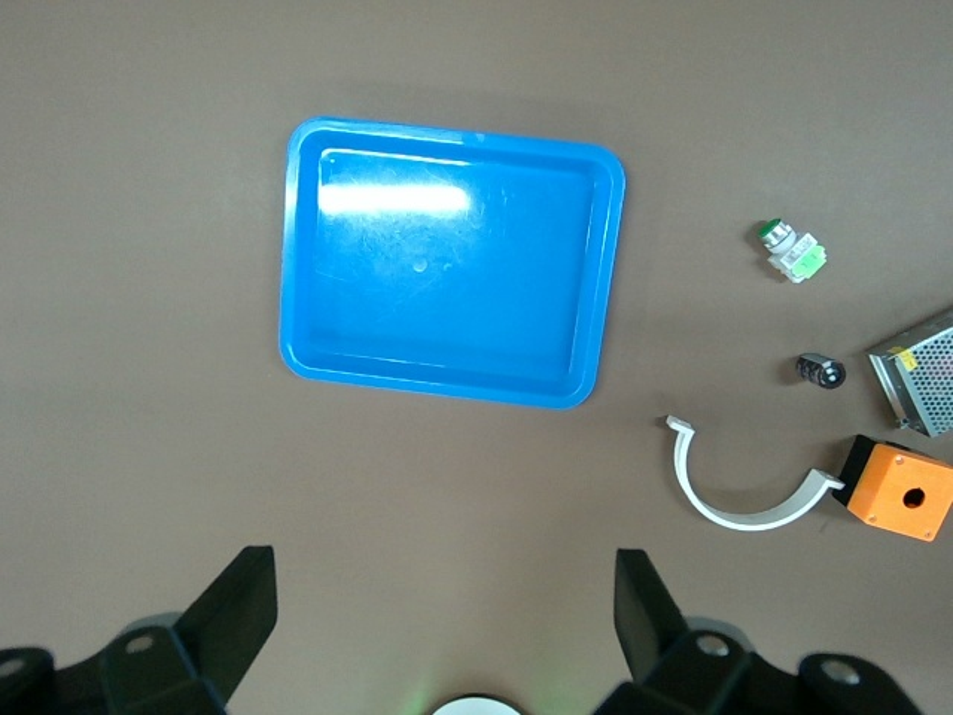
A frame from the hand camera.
Query: After a quarter turn to the left, which edge would the capacitor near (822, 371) be closer to, the top or bottom?
[A] top [B] bottom
Result: [A] top
Query: Splitting the image down the middle and listing items per half, on which half's list, left or right, does the capacitor not appear?
[A] right [B] left
Result: [B] left
